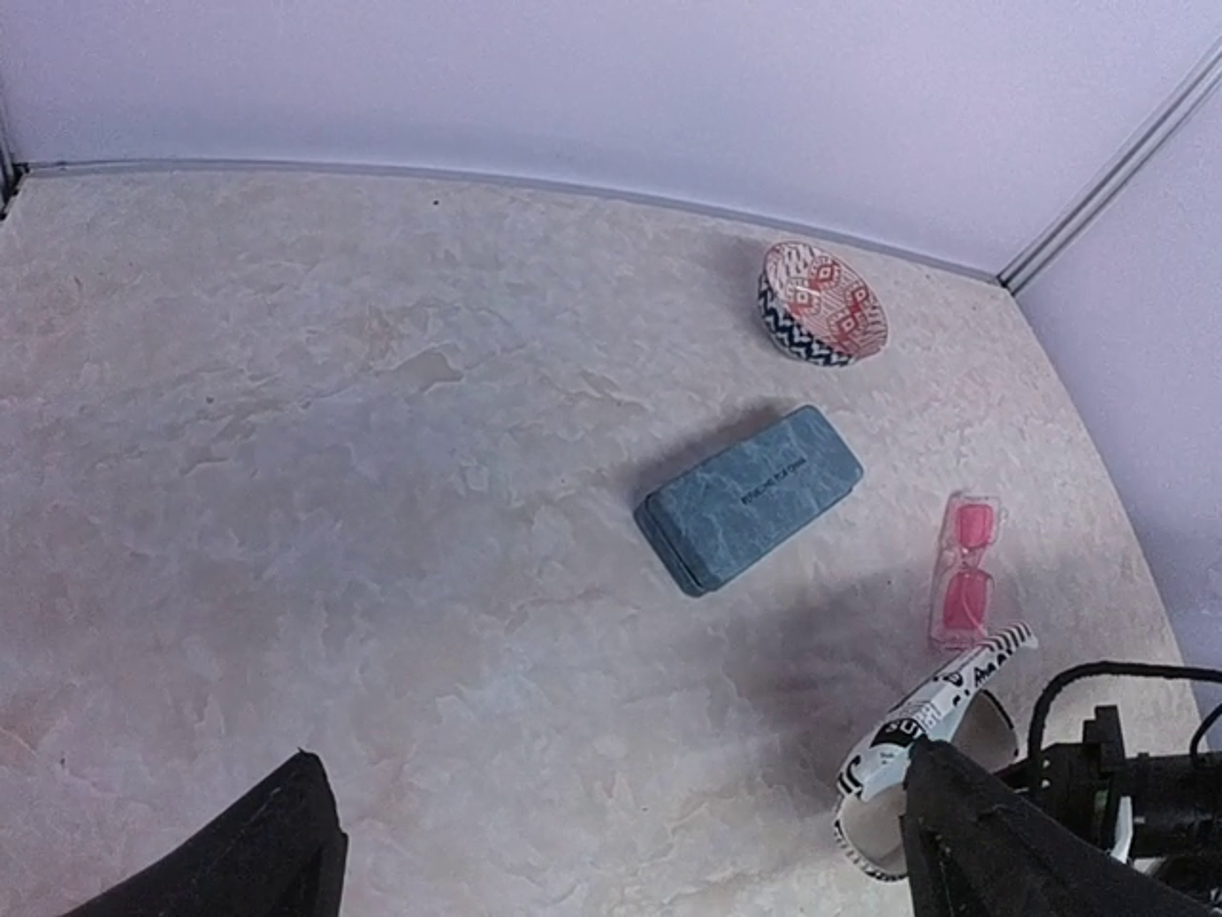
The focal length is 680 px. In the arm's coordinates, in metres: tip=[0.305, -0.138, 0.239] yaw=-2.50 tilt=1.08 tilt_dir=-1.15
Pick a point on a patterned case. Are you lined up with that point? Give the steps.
Patterned case: pixel (728, 511)
Going straight down, the gripper lands at: (438, 827)
Offset right in the picture ≈ 0.147 m
Offset up in the picture ≈ 0.176 m
Picture right, in the arm's axes = (cos(yaw), sin(yaw)) = (cos(-2.50), sin(-2.50)) = (-0.801, -0.598)
Picture up, in the arm's axes = (-sin(yaw), cos(yaw)) = (0.598, -0.801)
Move = offset right * picture right + offset up * picture up = 0.147 * (-0.801, -0.598) + 0.176 * (0.598, -0.801) = (-0.012, -0.229) m
Target = tip + move = (0.305, -0.138) + (-0.012, -0.229) = (0.293, -0.367) m
Length of the move = sqrt((-0.012)^2 + (-0.229)^2) = 0.229 m
Lined up (within 0.02 m)? 0.229 >= 0.02, so no
